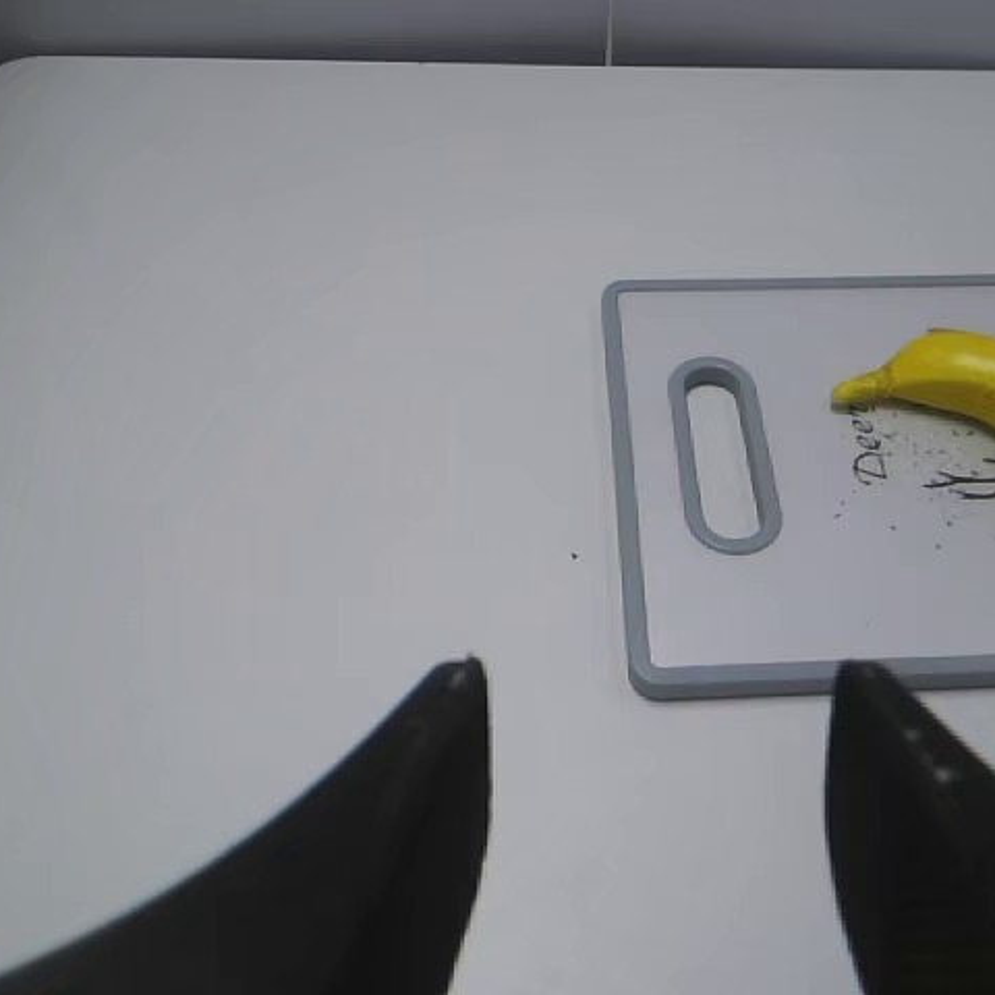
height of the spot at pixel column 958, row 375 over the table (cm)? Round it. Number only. 3
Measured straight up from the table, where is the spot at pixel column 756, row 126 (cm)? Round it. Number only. 0
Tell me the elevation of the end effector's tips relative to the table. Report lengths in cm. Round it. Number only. 23
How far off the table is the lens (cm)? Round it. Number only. 34
